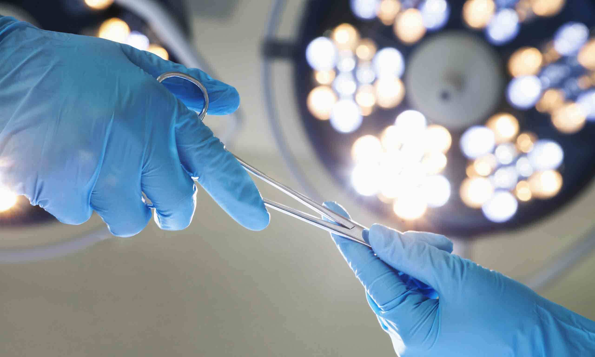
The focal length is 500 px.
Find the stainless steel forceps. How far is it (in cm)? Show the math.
Location: (321, 209)
Edges: (160, 75), (369, 245)
Size in pixels = sqrt((369 - 160)**2 + (245 - 75)**2) = 269 px
Actual size ~ 13.5 cm
Distance = focal length * actual size / size in pixels = 500 * 13.5 / 269 = 25.1 cm
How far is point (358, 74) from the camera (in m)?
0.35
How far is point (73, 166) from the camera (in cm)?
22.0
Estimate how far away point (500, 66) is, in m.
0.35
